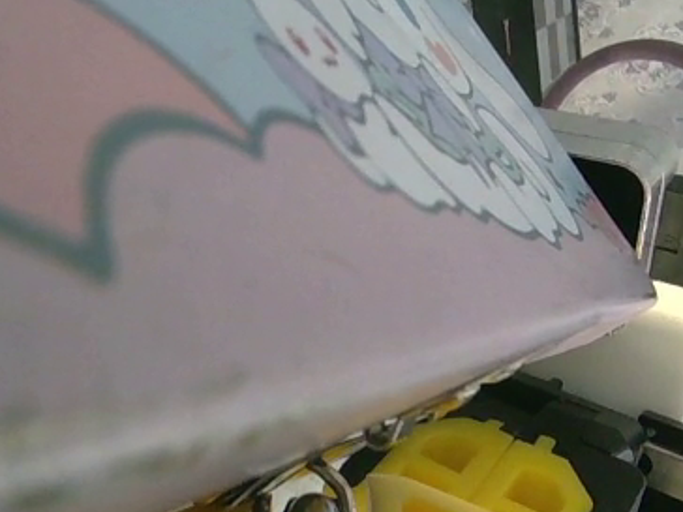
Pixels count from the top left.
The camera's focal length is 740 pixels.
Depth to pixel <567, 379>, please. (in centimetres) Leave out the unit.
18.5
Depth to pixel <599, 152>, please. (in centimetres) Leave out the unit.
15.5
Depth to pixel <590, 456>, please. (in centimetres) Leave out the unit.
15.3
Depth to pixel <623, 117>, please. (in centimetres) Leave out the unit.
71.7
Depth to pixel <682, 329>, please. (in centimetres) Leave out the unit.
16.7
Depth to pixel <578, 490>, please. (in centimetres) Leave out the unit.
14.4
